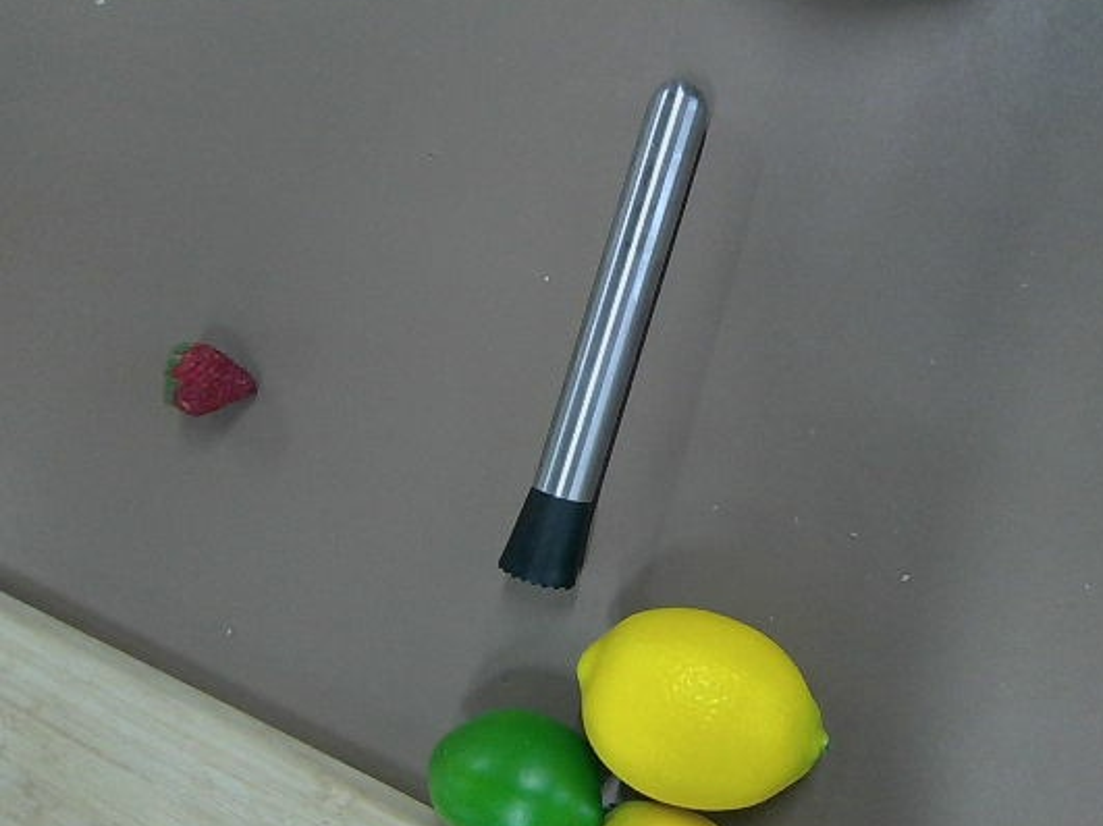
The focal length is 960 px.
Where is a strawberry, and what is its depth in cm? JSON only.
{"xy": [204, 382], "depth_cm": 42.0}
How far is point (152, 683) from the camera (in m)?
0.431
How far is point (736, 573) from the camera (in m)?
0.381
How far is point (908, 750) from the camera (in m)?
0.361
